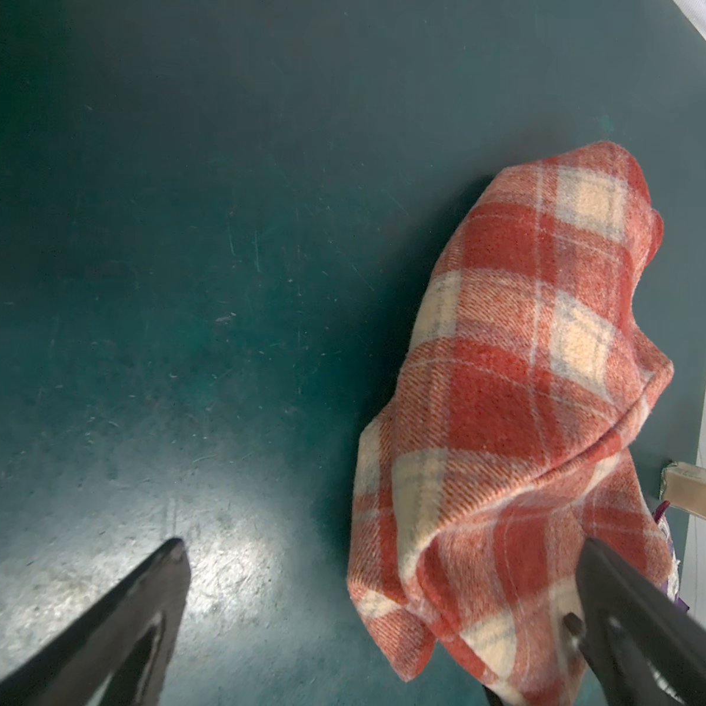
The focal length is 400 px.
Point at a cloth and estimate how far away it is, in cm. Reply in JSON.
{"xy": [495, 469], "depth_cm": 16.4}
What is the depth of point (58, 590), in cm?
15.2
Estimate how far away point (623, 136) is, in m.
0.340
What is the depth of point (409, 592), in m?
0.165
